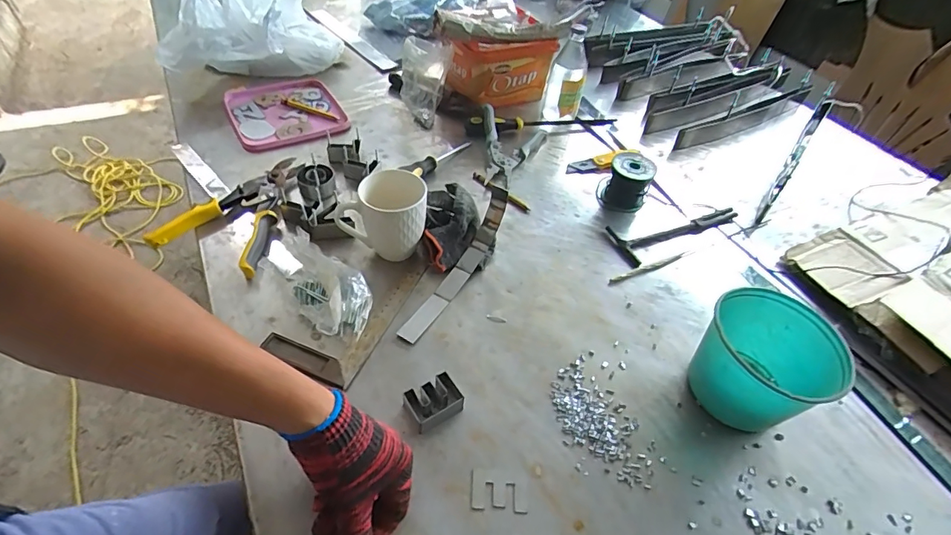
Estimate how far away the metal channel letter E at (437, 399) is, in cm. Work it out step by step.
Opposite edges: (410, 414), (458, 388)
Real size parallel to the image plane ≈ 5.8 cm
Apparent size = √((458 - 410)² + (414 - 388)²) = 55 px
Focal length ≈ 470 px
Distance from the camera = focal length · real size / apparent size = 470 · 5.8 / 55 = 49.6 cm
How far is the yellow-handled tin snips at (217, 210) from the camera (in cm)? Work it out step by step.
Opposite edges: (143, 239), (296, 159)
Real size parallel to the image plane ≈ 24.8 cm
Apparent size = √((296 - 143)² + (239 - 159)²) = 173 px
Distance from the camera = focal length · real size / apparent size = 470 · 24.8 / 173 = 67.4 cm
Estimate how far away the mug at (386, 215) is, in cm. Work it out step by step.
Opposite edges: (339, 204), (411, 255)
Real size parallel to the image plane ≈ 11.7 cm
Apparent size = √((411 - 339)² + (255 - 204)²) = 88 px
Distance from the camera = focal length · real size / apparent size = 470 · 11.7 / 88 = 62.5 cm
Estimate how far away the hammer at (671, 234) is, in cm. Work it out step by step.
Opposite edges: (606, 233), (738, 214)
Real size parallel to the image plane ≈ 20.7 cm
Apparent size = √((738 - 606)² + (233 - 214)²) = 133 px
Distance from the camera = focal length · real size / apparent size = 470 · 20.7 / 133 = 73.2 cm
